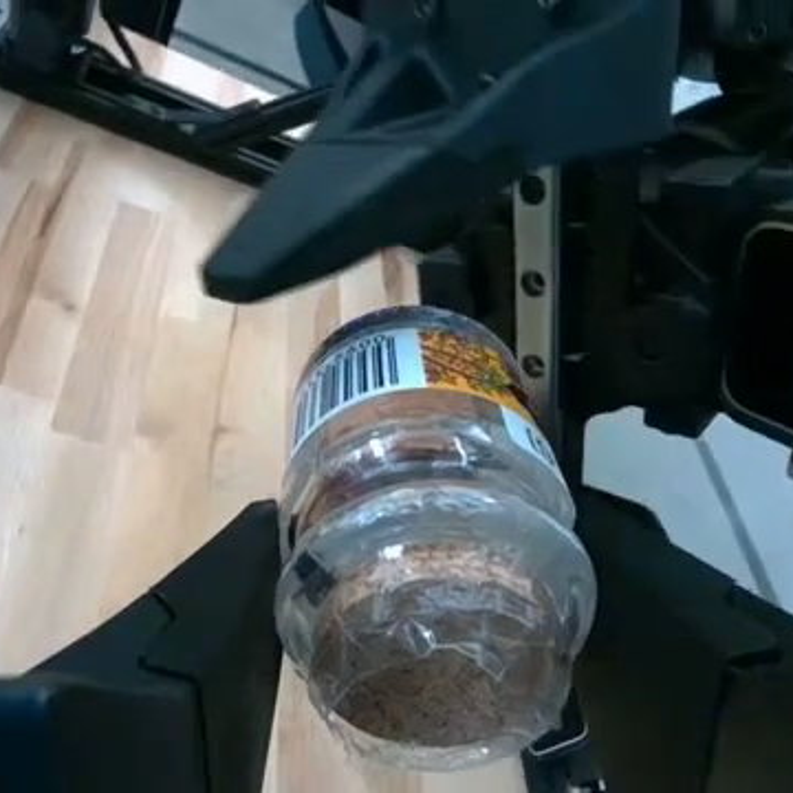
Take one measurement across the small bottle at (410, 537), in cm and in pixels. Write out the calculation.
Physical span ~ 3.4 cm
Edge pixels: (283, 529), (582, 548)
Span in the image = sqrt((582 - 283)**2 + (548 - 529)**2) = 300 px
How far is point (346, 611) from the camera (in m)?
0.075
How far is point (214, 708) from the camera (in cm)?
6.6
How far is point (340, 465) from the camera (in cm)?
8.5
